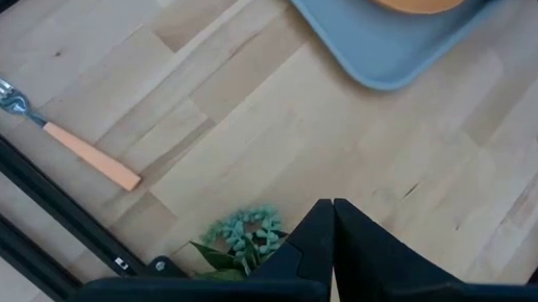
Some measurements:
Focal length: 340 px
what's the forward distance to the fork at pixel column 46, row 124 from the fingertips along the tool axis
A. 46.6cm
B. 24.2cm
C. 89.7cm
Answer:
B.
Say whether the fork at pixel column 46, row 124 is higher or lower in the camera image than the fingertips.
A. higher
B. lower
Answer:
A.
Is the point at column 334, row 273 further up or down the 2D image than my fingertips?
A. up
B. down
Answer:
B.
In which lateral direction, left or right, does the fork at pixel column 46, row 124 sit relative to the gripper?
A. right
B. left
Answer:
B.
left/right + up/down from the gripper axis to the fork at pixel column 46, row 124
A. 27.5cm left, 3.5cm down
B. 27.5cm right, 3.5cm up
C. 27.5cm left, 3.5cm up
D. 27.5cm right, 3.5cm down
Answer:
A.
